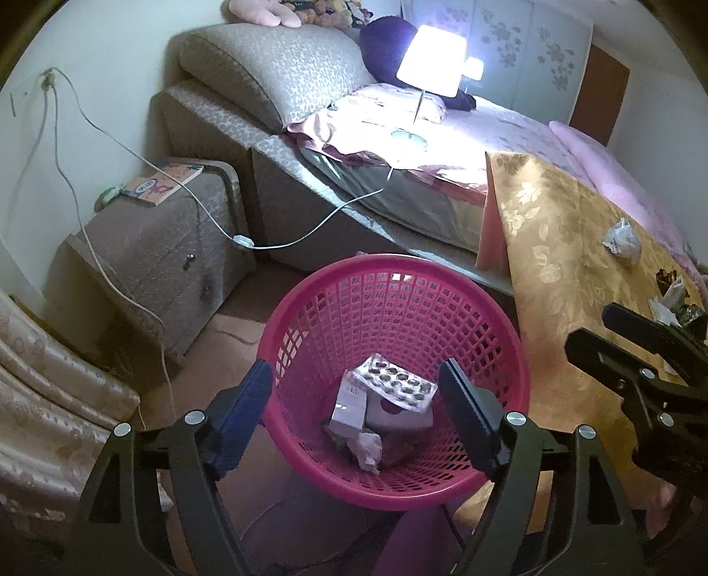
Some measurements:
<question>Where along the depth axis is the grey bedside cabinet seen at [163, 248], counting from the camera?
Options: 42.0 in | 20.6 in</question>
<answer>20.6 in</answer>
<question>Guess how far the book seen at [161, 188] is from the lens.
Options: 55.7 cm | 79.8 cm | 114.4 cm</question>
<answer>55.7 cm</answer>
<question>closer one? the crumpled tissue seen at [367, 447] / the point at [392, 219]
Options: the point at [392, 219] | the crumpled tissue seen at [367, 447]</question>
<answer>the crumpled tissue seen at [367, 447]</answer>
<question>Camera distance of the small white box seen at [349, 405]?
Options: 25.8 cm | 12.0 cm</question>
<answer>25.8 cm</answer>
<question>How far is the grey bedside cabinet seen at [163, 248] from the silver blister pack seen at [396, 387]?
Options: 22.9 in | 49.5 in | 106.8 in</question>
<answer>22.9 in</answer>
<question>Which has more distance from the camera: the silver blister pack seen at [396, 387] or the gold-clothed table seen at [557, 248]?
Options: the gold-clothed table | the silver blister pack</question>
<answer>the silver blister pack</answer>
